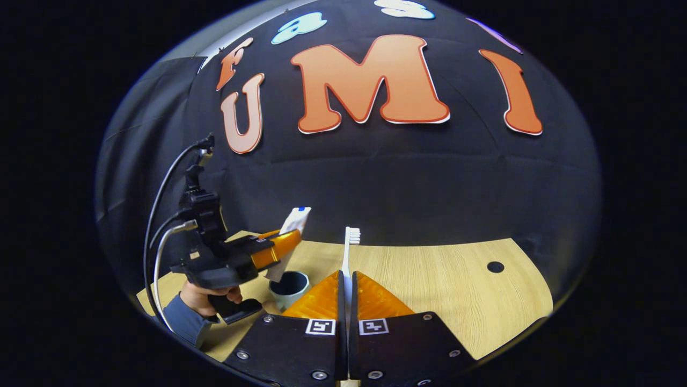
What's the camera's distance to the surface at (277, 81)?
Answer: About 14 inches.
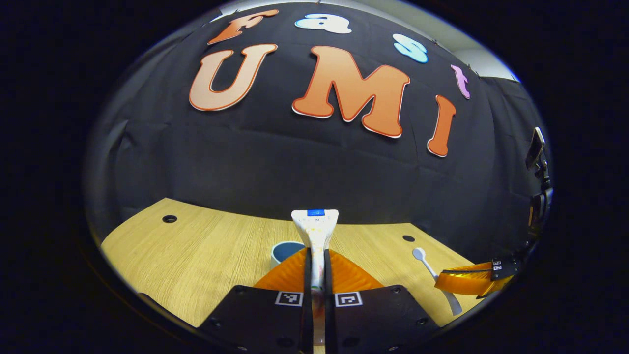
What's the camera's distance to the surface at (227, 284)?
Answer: About 9 inches.
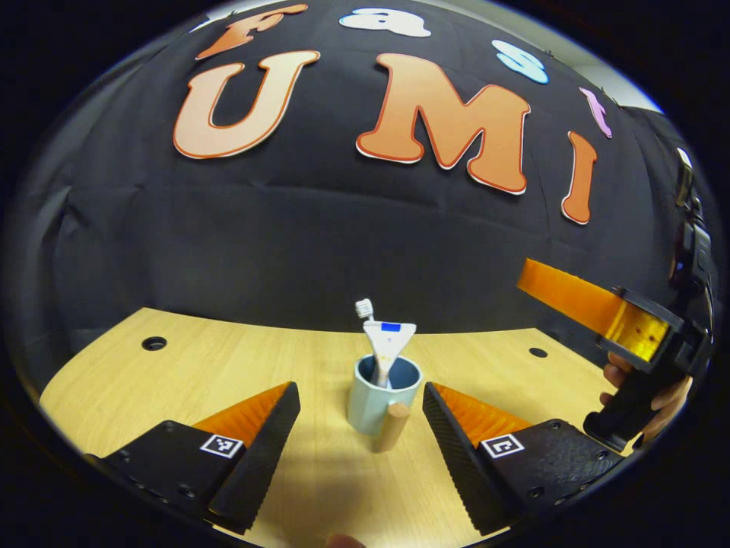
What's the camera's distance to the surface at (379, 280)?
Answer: About 19 inches.
